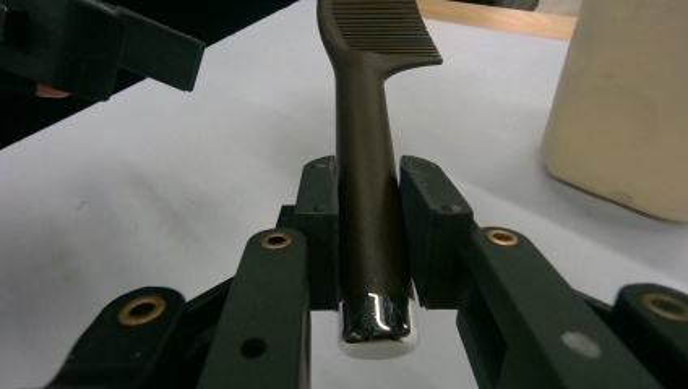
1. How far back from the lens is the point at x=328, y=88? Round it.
12 inches
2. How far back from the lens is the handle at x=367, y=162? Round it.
4 inches
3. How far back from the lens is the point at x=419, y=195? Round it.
3 inches
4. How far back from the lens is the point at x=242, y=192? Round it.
9 inches
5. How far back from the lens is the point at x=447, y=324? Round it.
6 inches
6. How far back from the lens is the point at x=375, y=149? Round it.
4 inches
